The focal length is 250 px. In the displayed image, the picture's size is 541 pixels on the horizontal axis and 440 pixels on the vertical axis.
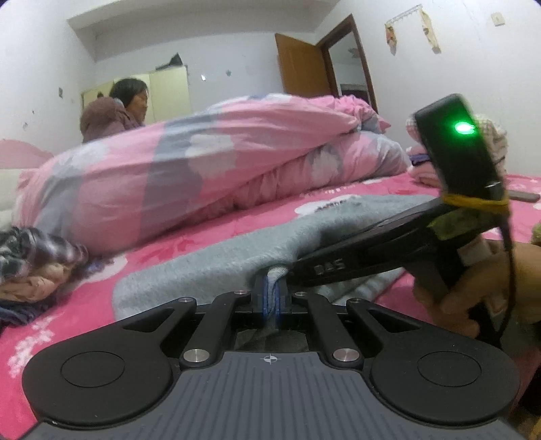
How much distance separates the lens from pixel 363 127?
106.1 centimetres

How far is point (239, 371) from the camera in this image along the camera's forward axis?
0.055m

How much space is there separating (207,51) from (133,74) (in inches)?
33.36

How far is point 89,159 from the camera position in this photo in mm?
483

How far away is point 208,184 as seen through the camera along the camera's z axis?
1.954 ft

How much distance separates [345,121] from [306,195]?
0.319 metres

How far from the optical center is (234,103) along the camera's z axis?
0.656 m

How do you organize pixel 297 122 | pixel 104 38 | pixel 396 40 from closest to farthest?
pixel 297 122 < pixel 396 40 < pixel 104 38

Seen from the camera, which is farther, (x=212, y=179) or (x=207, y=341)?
(x=212, y=179)

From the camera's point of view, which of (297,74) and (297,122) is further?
(297,74)

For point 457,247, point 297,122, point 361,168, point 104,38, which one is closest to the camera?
point 457,247

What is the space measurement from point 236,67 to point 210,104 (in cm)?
53.6

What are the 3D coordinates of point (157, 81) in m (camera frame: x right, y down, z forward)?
(-1.028, -1.273, 1.852)

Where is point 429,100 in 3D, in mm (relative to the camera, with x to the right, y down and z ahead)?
(1169, -908, 1447)

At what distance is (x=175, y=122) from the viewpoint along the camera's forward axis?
1.876 feet

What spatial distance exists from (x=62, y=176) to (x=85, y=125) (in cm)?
51.5

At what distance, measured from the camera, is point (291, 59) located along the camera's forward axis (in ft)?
7.429

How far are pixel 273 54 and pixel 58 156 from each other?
270.5cm

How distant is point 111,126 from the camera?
792mm

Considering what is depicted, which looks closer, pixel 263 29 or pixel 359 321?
pixel 359 321

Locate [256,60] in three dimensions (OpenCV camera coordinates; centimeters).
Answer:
(-16.5, -183.5, 243.7)

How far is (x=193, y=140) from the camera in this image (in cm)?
55.8

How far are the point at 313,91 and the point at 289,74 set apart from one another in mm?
362
